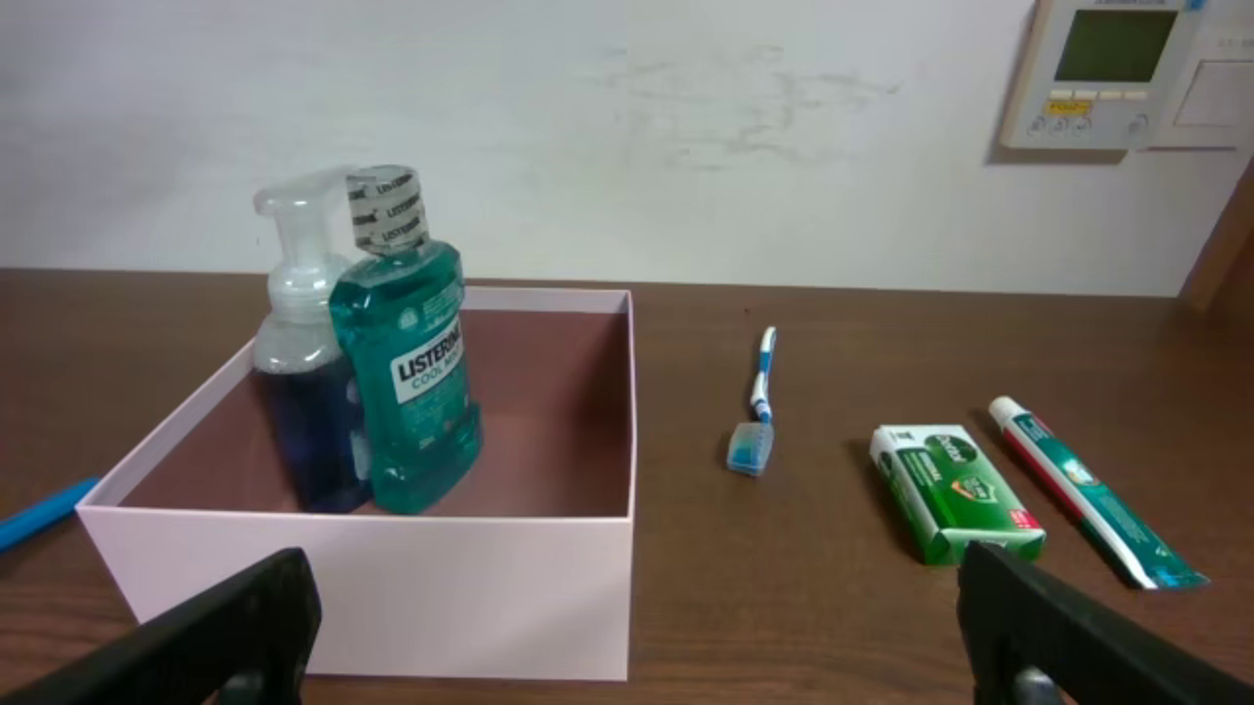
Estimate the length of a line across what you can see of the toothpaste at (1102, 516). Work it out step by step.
Actual span ≈ 13.7 cm
Endpoints: (990, 409), (1175, 586)
Span in pixels = √((1175 - 990)² + (586 - 409)²) = 256 px
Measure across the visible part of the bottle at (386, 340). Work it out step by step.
Actual span ≈ 5.9 cm
Endpoints: (343, 346), (462, 331)
Span in pixels = √((462 - 343)² + (346 - 331)²) = 120 px
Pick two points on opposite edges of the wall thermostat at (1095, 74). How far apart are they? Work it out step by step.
Actual span ≈ 13.4 cm
Endpoints: (1019, 74), (1180, 74)
Span in pixels = 1180 - 1019 = 161 px
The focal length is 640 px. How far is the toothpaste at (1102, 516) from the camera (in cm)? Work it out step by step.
Distance from the camera = focal length · actual span / span in pixels = 640 · 13.7 / 256 = 34.2 cm
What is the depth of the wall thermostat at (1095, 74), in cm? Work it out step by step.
Distance from the camera = focal length · actual span / span in pixels = 640 · 13.4 / 161 = 53.3 cm
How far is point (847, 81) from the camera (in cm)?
53.7
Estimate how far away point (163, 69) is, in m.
0.540
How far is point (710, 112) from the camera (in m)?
0.553
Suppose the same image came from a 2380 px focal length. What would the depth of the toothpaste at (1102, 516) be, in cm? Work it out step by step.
Distance from the camera = focal length · actual span / span in pixels = 2380 · 13.7 / 256 = 127.4 cm
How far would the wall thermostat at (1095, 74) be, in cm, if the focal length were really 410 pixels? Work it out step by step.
Distance from the camera = focal length · actual span / span in pixels = 410 · 13.4 / 161 = 34.1 cm
